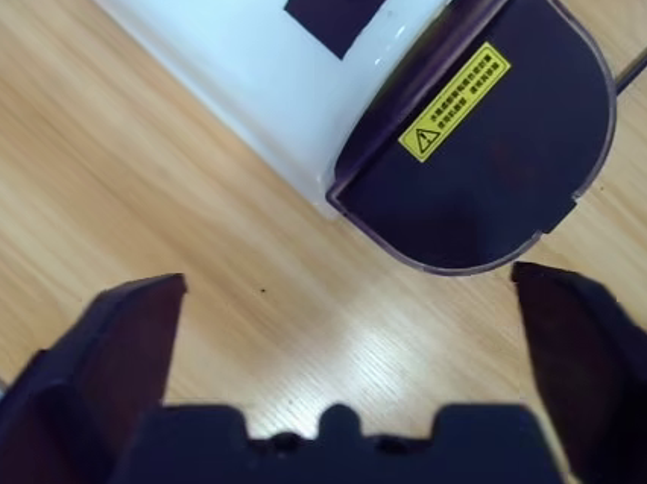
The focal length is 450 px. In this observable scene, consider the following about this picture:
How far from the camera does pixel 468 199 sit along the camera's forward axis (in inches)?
6.58

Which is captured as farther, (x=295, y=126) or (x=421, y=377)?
(x=421, y=377)

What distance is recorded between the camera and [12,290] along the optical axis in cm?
35.2

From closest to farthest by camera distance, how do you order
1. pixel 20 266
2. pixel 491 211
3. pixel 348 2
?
pixel 348 2 < pixel 491 211 < pixel 20 266

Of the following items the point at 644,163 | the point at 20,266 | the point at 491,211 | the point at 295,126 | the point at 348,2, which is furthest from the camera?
the point at 20,266

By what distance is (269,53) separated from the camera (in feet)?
0.42

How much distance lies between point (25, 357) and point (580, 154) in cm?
39.6

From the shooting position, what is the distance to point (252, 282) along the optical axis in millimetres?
342

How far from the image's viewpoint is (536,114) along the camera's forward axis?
166mm

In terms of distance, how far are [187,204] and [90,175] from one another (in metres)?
0.07

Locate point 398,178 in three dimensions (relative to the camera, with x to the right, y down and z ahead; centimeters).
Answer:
(2.8, -2.3, 16.9)

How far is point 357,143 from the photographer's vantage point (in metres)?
0.17

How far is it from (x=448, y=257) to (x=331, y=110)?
7.2 centimetres

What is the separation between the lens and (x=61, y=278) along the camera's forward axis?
1.147 feet

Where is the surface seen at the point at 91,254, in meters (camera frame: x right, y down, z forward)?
(-0.175, 0.010, 0.348)

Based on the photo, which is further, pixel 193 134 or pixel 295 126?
pixel 193 134

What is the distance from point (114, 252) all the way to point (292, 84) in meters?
0.27

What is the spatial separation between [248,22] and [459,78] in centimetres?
7.9

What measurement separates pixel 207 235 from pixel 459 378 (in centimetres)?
22.0

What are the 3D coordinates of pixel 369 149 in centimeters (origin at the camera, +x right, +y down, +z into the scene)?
(1.7, -3.3, 16.9)

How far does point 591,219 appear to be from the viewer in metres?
0.33

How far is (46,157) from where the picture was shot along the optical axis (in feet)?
1.15

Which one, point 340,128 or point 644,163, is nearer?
point 340,128
